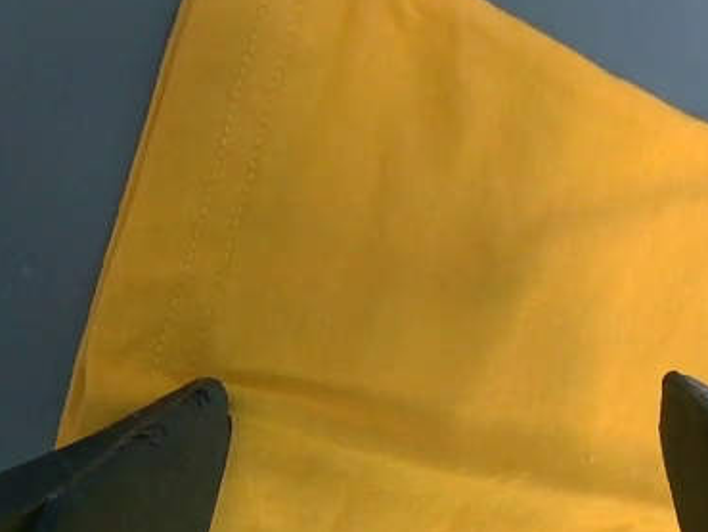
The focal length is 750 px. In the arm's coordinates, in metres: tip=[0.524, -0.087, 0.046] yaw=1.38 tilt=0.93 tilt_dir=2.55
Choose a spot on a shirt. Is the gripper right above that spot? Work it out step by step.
Shirt: at (464, 280)
Spot straight below the gripper: (394, 380)
Error right in the picture: about 0.017 m
Error up in the picture: about 0.022 m
Picture right, in the arm's axes = (cos(yaw), sin(yaw)) = (cos(1.38), sin(1.38)) = (0.190, 0.982)
Picture up, in the arm's axes = (-sin(yaw), cos(yaw)) = (-0.982, 0.190)
Move = error right * picture right + error up * picture up = 0.017 * (0.190, 0.982) + 0.022 * (-0.982, 0.190) = (-0.018, 0.021) m
Target = tip + move = (0.524, -0.087) + (-0.018, 0.021) = (0.506, -0.066) m
Length of the move = sqrt((-0.018)^2 + 0.021^2) = 0.028 m
Lined up (within 0.02 m)? 0.028 >= 0.02, so no
